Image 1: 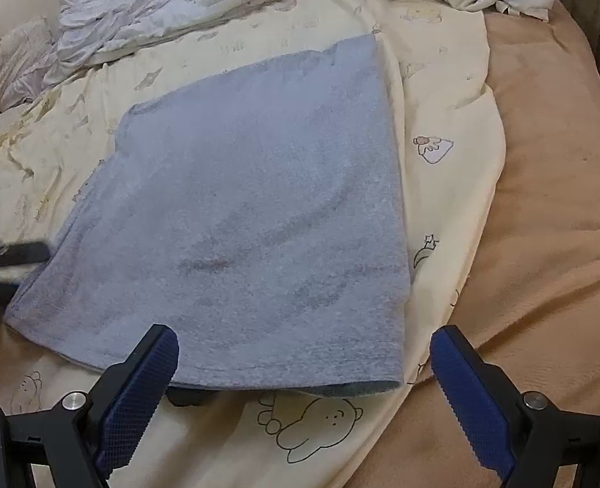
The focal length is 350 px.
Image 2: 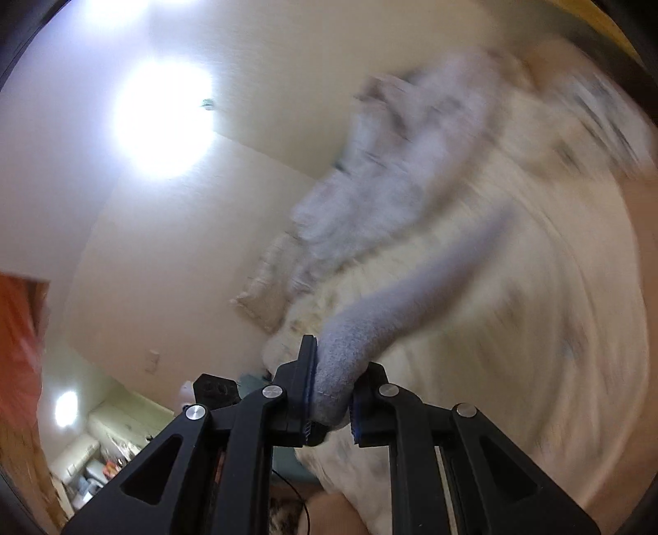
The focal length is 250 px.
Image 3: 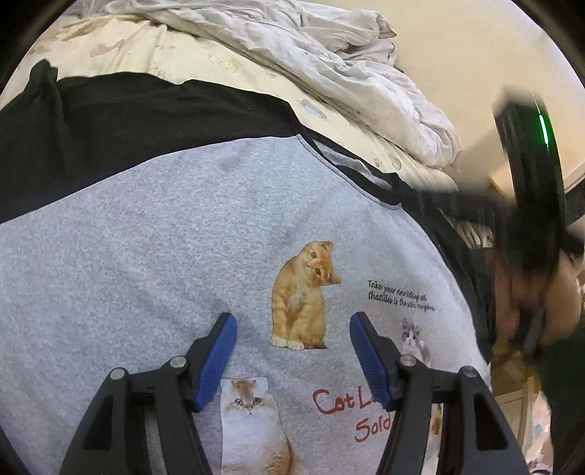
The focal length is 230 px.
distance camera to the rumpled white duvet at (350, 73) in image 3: 30.9 centimetres.
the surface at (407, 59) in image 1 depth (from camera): 28.6 centimetres.
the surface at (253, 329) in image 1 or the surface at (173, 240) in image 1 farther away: The surface at (173, 240) in image 1.
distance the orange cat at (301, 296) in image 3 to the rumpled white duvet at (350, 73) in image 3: 40.8 centimetres.
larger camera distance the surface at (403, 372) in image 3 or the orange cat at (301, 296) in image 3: The orange cat at (301, 296) in image 3.
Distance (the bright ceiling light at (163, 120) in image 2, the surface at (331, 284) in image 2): 194.0 centimetres.
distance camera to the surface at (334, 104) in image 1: 27.4 centimetres.
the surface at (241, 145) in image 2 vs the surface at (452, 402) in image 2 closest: The surface at (452, 402) in image 2.
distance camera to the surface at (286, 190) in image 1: 23.0 centimetres.
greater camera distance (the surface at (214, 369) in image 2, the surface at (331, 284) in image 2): The surface at (214, 369) in image 2.
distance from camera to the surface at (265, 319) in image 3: 12.7 centimetres.
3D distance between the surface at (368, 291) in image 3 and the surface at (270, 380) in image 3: 10.2 centimetres.
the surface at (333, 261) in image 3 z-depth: 16.7 centimetres.
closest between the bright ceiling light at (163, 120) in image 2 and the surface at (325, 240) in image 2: The surface at (325, 240) in image 2.
